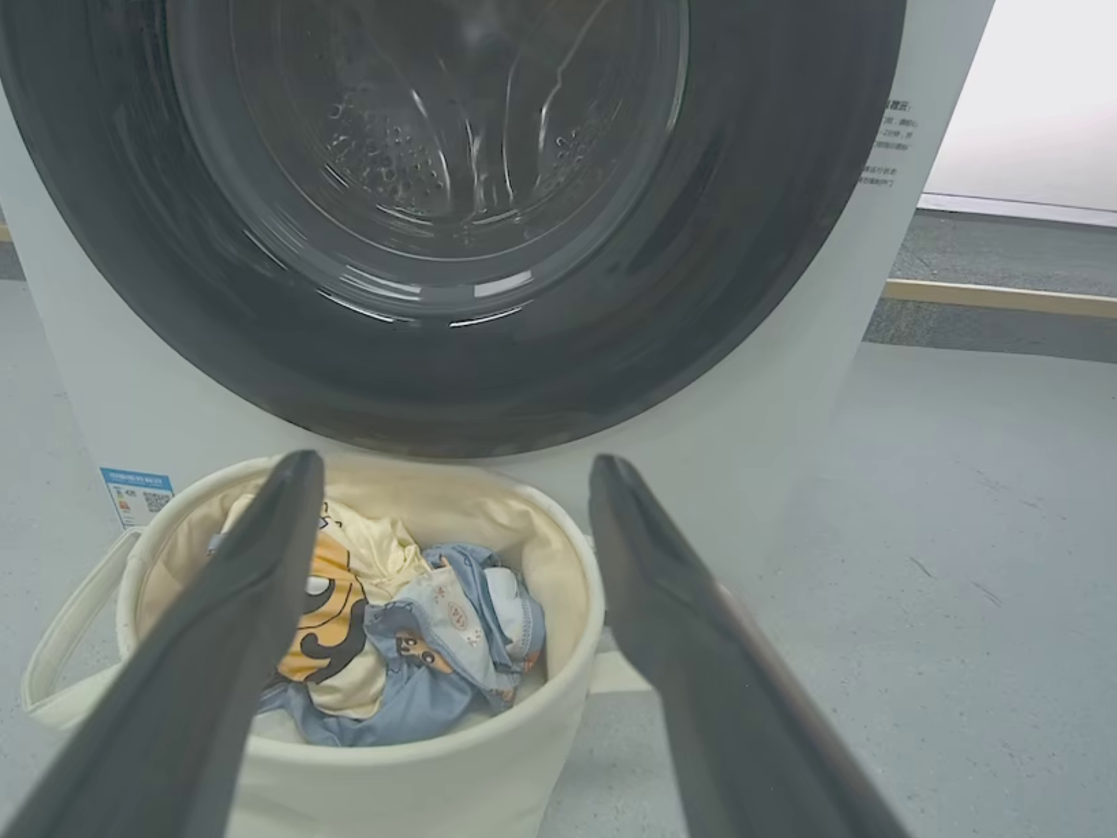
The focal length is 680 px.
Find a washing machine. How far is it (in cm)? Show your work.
Location: (456, 184)
Endpoints: (17, 251), (895, 251)
Size in the image = 895 − 17 = 878 px
Actual size ≈ 59.2 cm
Distance = focal length × actual size ÷ size in the image = 680 × 59.2 ÷ 878 = 45.8 cm
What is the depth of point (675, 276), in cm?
40.1
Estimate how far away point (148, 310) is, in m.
0.467
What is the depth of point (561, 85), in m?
0.403
